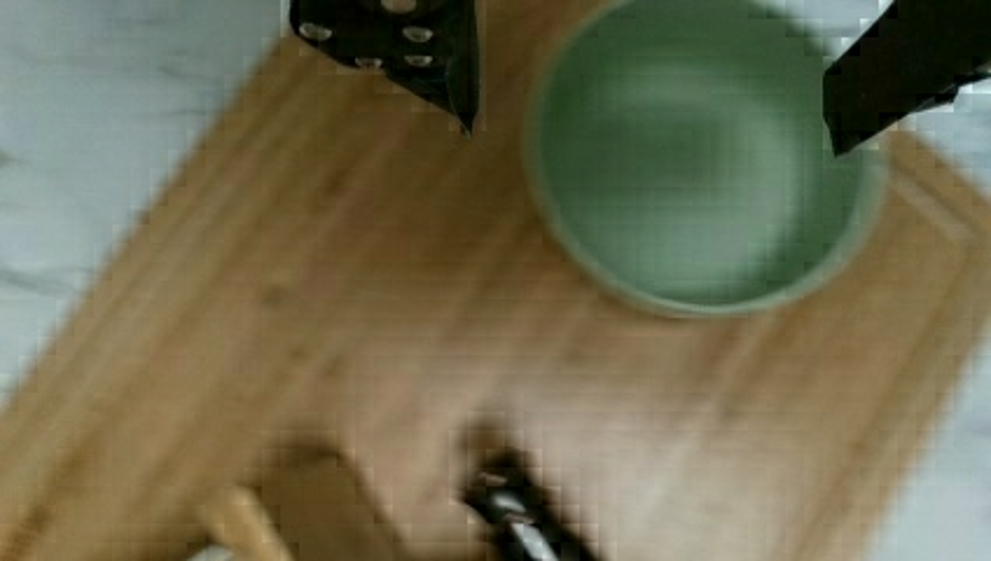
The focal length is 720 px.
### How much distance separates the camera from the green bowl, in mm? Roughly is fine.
286mm

